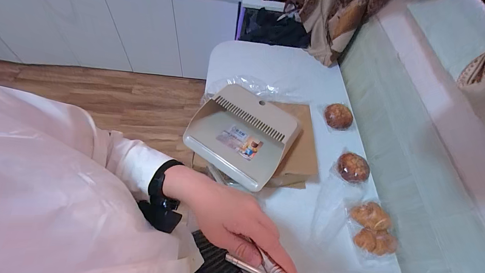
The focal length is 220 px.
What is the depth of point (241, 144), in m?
0.573
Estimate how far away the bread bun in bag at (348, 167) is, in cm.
72.8
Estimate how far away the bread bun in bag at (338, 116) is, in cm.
84.0
